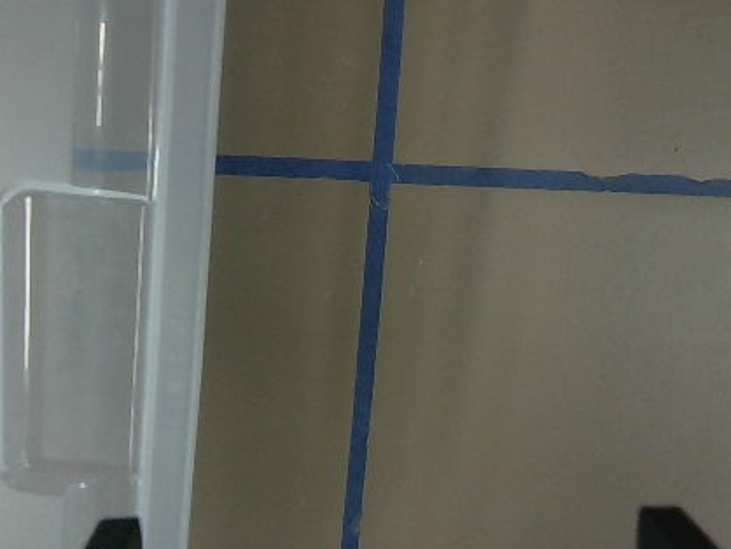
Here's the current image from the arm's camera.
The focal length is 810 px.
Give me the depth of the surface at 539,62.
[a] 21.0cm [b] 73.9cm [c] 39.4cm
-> c
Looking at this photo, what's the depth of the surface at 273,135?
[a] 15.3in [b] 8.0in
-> a
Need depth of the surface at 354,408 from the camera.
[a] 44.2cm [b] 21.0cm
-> a
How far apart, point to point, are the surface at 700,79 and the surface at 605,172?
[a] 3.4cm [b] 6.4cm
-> b
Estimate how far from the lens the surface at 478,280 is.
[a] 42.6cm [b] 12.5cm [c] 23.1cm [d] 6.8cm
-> a
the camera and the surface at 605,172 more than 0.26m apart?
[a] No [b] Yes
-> b
